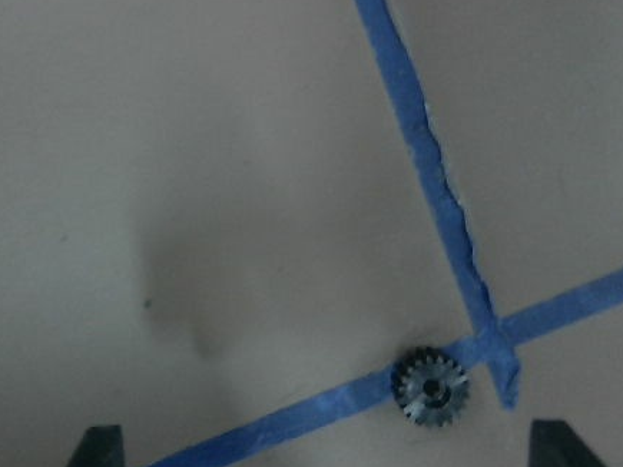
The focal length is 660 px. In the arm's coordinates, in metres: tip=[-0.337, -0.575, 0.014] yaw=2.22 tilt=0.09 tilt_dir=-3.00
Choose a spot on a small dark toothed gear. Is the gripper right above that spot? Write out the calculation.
Small dark toothed gear: at (430, 384)
Going straight down, the gripper lands at: (307, 386)
Gap right in the image ≈ 0.037 m
Gap up in the image ≈ 0.001 m
Image right, in the arm's axes = (cos(yaw), sin(yaw)) = (cos(2.22), sin(2.22)) = (-0.605, 0.797)
Image up, in the arm's axes = (-sin(yaw), cos(yaw)) = (-0.797, -0.605)
Move = gap right * image right + gap up * image up = 0.037 * (-0.605, 0.797) + 0.001 * (-0.797, -0.605) = (-0.023, 0.029) m
Goal = tip + move = (-0.337, -0.575) + (-0.023, 0.029) = (-0.360, -0.546) m
Length of the move = sqrt((-0.023)^2 + 0.029^2) = 0.037 m
Lined up (within 0.02 m)? 0.037 >= 0.02, so no
